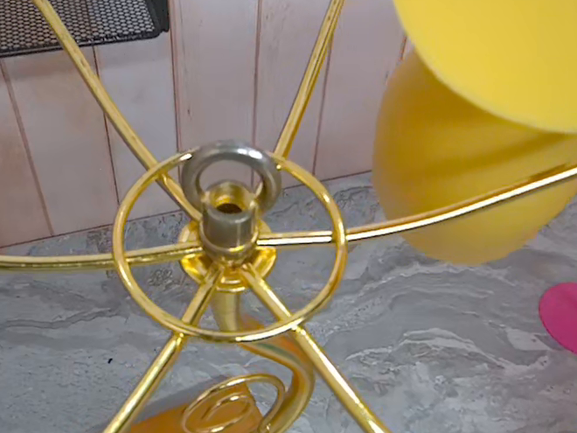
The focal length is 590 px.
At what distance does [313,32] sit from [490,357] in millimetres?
305

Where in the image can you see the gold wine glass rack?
(231, 223)

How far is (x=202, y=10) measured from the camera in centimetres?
50.0

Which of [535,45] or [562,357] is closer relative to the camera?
[535,45]

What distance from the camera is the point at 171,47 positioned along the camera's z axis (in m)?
0.51

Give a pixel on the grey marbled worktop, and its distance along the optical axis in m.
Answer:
(25, 402), 0.436 m

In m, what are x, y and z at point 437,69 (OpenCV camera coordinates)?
(0.031, -0.028, 0.136)

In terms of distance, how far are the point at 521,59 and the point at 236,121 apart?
0.46m

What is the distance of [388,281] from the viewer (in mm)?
556

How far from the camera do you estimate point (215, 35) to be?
0.52 metres

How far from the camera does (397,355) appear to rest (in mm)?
502

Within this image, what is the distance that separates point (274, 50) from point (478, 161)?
39.3cm

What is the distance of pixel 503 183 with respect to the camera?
0.19 meters

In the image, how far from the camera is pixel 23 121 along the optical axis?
0.49 metres

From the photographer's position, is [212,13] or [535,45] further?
[212,13]

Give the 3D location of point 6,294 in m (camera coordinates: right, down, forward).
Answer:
(-0.257, 0.066, 0.501)

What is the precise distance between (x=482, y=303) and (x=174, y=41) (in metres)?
0.34

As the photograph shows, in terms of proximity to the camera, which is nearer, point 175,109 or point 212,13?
point 212,13

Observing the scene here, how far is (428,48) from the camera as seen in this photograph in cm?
13.6
